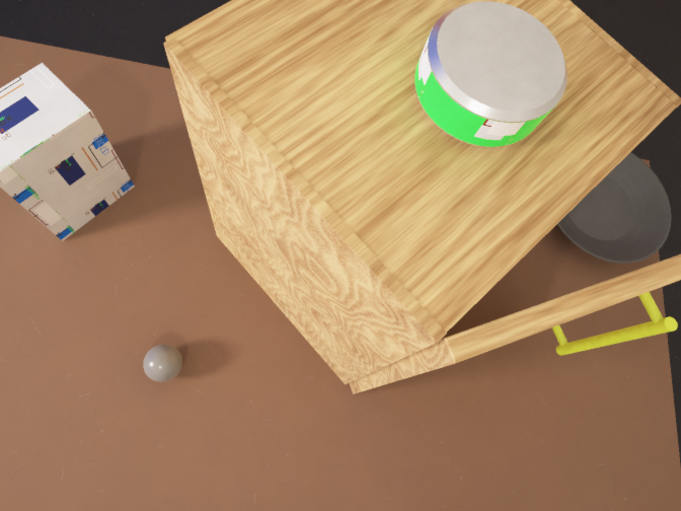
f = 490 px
Q: What distance is the can at pixel (489,73) from the camera at? A rough figure will do.
A: 27 cm
Q: What's the z-distance of the box at pixel (43,150) from the camera? A rough figure will do.
A: 44 cm
Q: What's the depth of the ball at pixel (162,363) in this frame? A rough figure will do.
A: 50 cm
